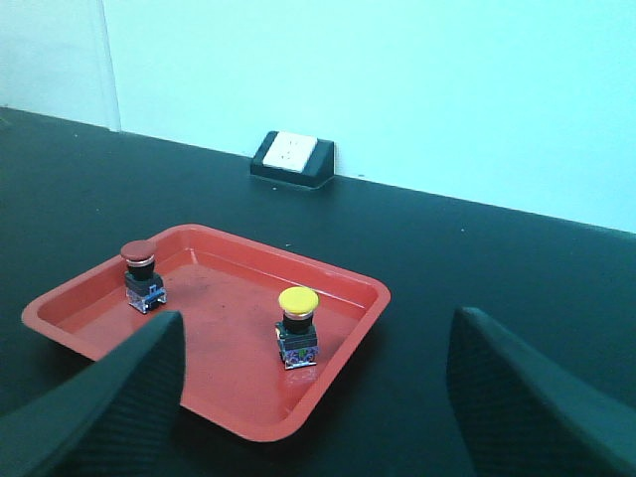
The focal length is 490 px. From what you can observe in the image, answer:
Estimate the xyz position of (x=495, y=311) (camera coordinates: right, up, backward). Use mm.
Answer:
(216, -107, -594)

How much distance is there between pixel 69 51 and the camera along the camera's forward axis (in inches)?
46.55

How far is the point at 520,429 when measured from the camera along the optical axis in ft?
0.280

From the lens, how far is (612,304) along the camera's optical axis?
2.026ft

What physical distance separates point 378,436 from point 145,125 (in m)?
0.976

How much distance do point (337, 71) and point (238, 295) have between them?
501 mm

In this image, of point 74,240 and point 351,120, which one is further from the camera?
point 351,120

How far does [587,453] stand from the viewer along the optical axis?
0.211 feet

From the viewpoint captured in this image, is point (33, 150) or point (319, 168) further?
point (33, 150)

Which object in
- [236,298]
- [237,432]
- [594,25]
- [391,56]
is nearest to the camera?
[237,432]

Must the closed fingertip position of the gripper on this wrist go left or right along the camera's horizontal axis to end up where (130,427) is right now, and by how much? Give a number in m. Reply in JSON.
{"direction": "left", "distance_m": 0.033}

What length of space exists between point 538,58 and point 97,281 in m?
0.704

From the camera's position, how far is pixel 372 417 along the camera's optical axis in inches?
17.18

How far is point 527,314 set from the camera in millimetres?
591

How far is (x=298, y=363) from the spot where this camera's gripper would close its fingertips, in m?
0.382

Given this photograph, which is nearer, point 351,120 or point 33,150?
point 351,120

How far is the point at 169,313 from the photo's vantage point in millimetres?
113

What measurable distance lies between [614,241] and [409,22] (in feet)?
1.581

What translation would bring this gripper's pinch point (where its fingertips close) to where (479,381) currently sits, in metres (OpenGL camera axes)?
(0.034, -0.003, 0.018)

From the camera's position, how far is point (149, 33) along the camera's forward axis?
1058 mm

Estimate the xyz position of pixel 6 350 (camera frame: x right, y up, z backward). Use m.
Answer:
(-0.316, -0.130, -0.502)

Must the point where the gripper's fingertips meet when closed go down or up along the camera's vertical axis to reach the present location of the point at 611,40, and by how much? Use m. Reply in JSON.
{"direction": "up", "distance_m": 0.294}

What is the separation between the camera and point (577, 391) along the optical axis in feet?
0.266

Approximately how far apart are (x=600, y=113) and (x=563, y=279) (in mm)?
277

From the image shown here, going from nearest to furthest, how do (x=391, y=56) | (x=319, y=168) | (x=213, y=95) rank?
1. (x=391, y=56)
2. (x=319, y=168)
3. (x=213, y=95)

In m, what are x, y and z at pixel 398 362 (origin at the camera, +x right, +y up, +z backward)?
(0.084, -0.143, -0.501)

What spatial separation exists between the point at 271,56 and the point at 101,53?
0.454 m
